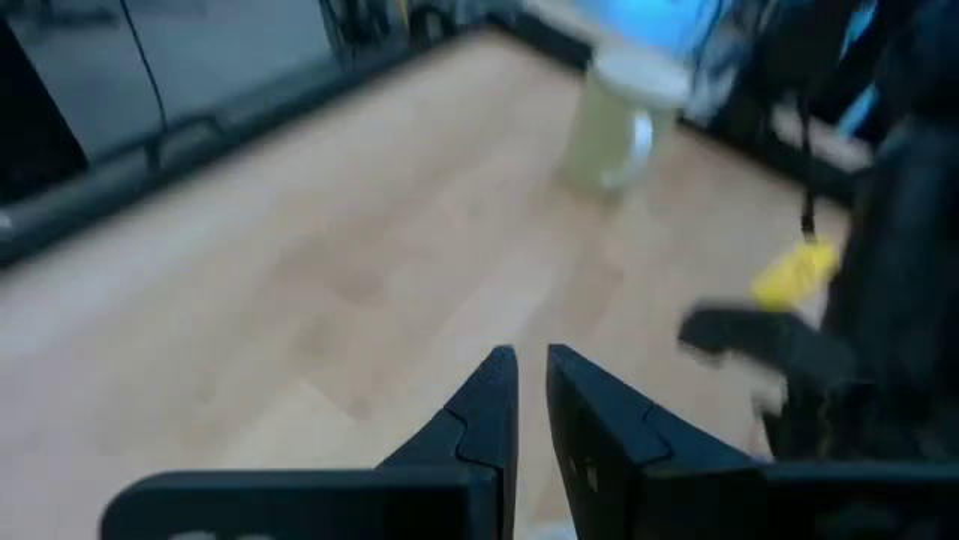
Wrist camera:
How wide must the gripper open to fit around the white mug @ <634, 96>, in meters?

0.08 meters

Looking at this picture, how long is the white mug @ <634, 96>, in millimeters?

135 millimeters

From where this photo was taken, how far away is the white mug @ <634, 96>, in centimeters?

41 centimeters

